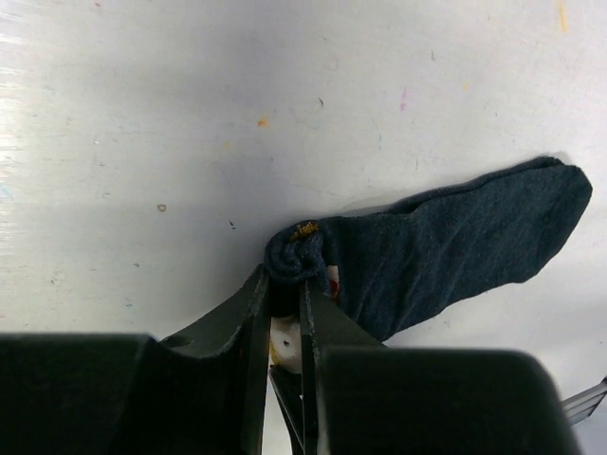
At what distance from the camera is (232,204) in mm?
133

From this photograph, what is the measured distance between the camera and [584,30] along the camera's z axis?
0.550 feet

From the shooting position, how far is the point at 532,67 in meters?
0.164

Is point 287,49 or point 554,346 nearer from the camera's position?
point 287,49

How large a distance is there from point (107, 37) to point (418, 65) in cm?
10.4

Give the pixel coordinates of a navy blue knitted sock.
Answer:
[456,245]

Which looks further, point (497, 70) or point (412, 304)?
point (412, 304)

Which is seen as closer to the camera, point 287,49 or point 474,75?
point 287,49

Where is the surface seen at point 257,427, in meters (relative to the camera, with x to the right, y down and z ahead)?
(-0.012, 0.054, 0.101)

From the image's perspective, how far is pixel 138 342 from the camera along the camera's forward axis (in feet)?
0.120

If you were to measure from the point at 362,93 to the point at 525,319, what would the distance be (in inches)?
10.27

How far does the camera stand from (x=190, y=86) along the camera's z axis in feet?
0.354

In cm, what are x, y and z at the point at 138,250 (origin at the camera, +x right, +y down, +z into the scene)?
(-5.6, 0.7, 12.6)

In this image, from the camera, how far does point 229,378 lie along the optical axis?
2.46 inches

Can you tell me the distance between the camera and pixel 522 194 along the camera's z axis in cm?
19.6

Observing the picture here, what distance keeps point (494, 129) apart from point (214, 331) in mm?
159

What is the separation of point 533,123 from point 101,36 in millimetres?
190

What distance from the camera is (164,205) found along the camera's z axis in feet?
0.400
